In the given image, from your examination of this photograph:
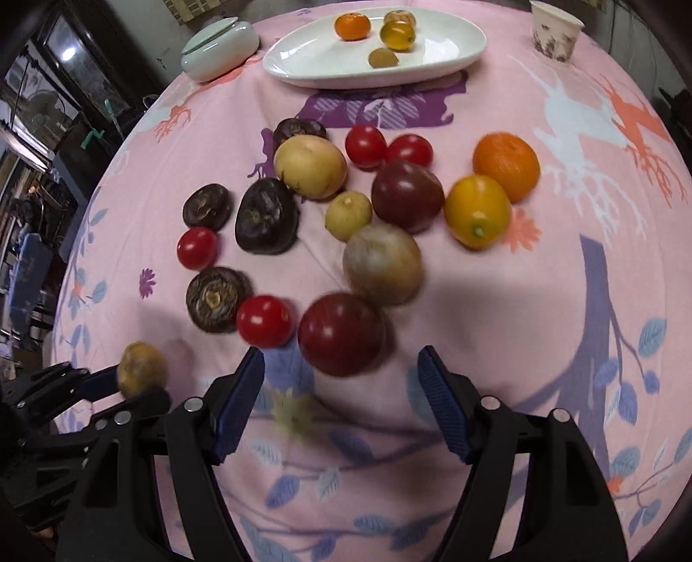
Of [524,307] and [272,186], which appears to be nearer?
[524,307]

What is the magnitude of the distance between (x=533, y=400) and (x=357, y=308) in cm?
10.9

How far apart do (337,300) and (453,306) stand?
6.2 centimetres

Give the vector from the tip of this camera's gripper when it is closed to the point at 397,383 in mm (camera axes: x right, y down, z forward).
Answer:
(27, 15, -2)

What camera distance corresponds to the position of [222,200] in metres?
0.18

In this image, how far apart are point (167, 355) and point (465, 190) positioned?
225 millimetres

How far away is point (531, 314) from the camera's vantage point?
118mm

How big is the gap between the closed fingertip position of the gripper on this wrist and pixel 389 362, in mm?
23

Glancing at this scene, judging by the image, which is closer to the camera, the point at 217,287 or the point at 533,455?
the point at 533,455

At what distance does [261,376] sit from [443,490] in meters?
0.11

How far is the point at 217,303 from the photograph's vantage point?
0.480 feet

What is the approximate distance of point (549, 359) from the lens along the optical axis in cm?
10.8

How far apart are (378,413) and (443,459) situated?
0.04m

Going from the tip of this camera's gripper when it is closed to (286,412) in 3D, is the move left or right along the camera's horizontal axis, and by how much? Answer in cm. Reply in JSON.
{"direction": "left", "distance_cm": 3.3}

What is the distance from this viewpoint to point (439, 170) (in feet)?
0.52

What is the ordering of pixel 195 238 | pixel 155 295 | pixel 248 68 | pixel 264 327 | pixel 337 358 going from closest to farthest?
pixel 337 358 → pixel 264 327 → pixel 195 238 → pixel 155 295 → pixel 248 68

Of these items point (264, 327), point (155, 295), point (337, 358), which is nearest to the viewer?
point (337, 358)

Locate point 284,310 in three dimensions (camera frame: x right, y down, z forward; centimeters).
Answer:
(-3.1, 1.5, 13.6)

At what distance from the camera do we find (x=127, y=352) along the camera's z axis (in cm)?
11.3

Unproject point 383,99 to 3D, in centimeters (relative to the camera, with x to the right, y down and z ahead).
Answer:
(3.5, -15.9, 19.0)

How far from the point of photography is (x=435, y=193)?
0.12m

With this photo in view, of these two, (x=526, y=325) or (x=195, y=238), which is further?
(x=195, y=238)

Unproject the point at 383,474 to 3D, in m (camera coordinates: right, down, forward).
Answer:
(0.022, 0.101, 0.113)

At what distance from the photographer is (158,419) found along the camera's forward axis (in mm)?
66

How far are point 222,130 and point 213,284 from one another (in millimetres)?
189

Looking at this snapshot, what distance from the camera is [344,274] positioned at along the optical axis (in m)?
0.14

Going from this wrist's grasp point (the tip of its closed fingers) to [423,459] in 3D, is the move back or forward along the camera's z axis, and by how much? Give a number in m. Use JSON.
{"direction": "back", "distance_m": 0.018}
